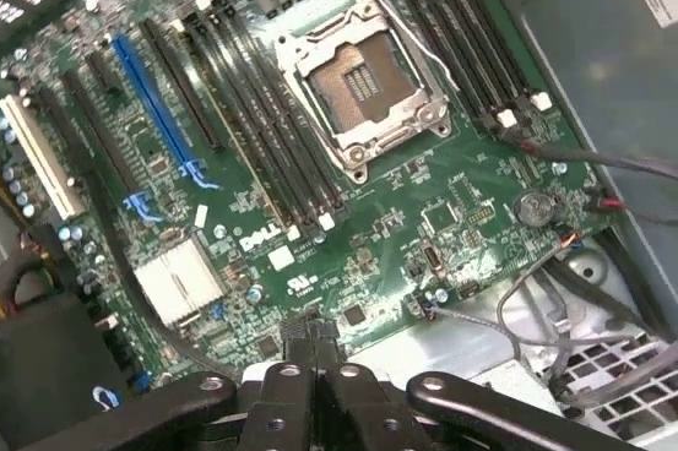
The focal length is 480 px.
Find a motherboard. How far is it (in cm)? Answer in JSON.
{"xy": [289, 85], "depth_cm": 29.2}
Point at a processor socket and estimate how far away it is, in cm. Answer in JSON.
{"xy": [357, 72], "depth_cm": 28.5}
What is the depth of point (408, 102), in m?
0.28
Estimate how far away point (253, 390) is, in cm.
10.8
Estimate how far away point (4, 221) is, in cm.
30.8
